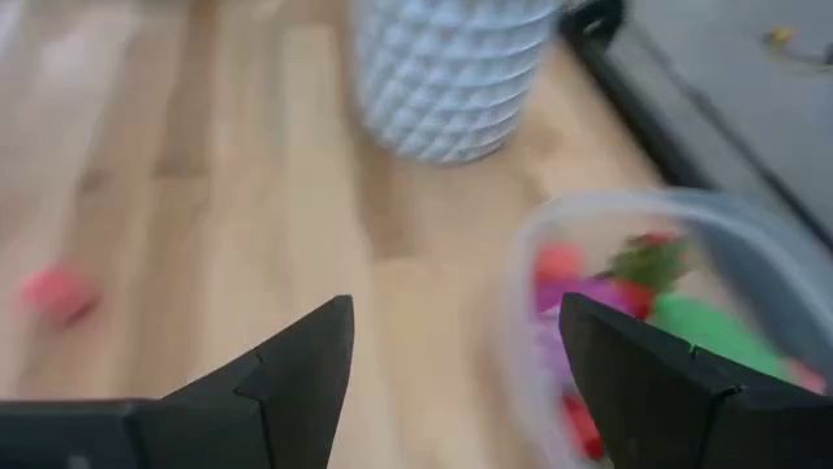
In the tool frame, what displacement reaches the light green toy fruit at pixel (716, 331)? right by 5.1 in; down by 2.1 in; forward by 2.9 in
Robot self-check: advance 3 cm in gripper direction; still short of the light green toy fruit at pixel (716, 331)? yes
